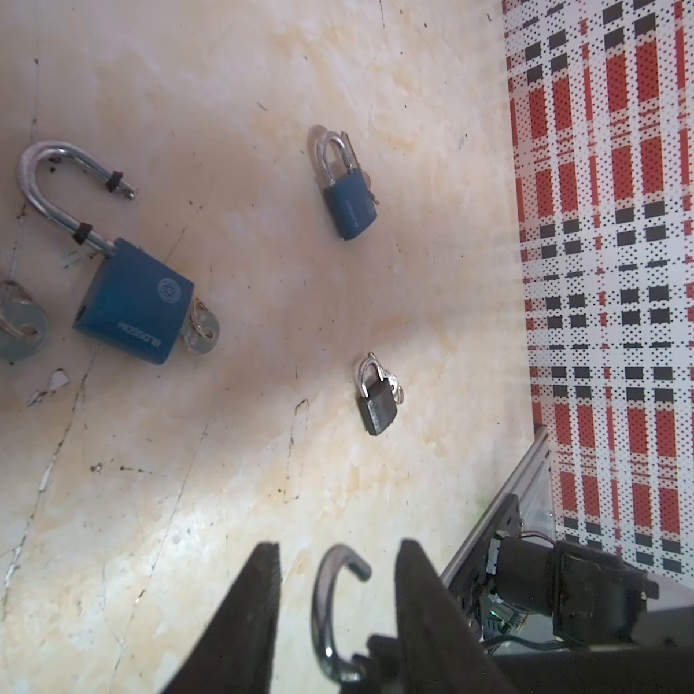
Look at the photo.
Input: Across the image, toward the silver shackle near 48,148, which way does the blue padlock near 349,198 need to go? Left or right? Format: JSON
Output: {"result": "left"}
Input: I'm trying to figure out the layout here. Is the silver shackle on the left or the right of the black padlock near 376,398 in the photo? Format: JSON
Output: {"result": "left"}
Input: In camera depth, does carrying the silver shackle to the black padlock near 376,398 take it farther from the lens or closer to the lens? Format: JSON
Output: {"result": "farther"}
Input: Is the silver shackle supposed to come closer to the camera or go farther from the camera to get to the blue padlock near 349,198? Format: JSON
Output: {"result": "farther"}
Input: Retreating from the blue padlock near 349,198: gripper down or up in the image? Format: JSON
Output: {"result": "down"}
